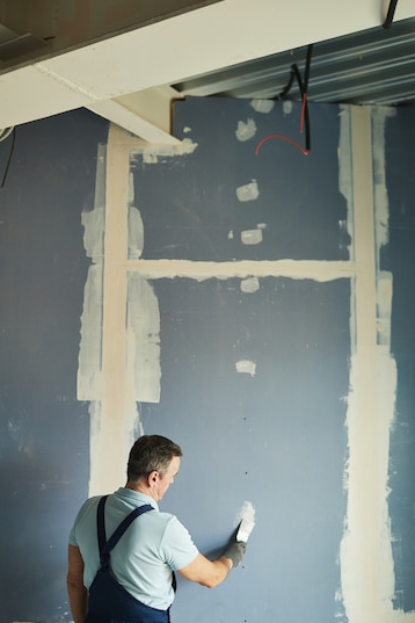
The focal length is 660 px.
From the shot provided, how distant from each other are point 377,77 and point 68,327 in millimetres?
1715

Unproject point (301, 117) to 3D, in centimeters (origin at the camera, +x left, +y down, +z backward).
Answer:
(-43, -88, -299)

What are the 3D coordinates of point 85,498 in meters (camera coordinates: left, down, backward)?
(0.52, 0.79, -2.76)

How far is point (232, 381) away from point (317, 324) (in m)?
0.45

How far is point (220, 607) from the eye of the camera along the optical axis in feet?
8.88

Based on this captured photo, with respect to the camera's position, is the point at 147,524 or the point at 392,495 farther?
the point at 392,495

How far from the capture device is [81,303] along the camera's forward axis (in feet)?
9.41

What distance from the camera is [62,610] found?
2.70 metres

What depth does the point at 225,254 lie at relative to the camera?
2.90 metres

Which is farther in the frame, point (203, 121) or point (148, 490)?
point (203, 121)

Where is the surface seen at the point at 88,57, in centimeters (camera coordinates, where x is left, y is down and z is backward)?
(34, -73, -191)

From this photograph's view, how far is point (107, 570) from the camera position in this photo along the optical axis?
6.84ft

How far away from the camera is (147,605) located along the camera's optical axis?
2.08 meters

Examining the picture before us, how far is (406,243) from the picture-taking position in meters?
2.93

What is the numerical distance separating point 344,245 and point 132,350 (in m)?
1.04

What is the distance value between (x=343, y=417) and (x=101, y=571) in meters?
1.24

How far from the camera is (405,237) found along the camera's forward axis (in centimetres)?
293

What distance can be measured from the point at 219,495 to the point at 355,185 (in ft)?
4.89

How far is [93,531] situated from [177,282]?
1153 millimetres

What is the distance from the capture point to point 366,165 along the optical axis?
2.96m
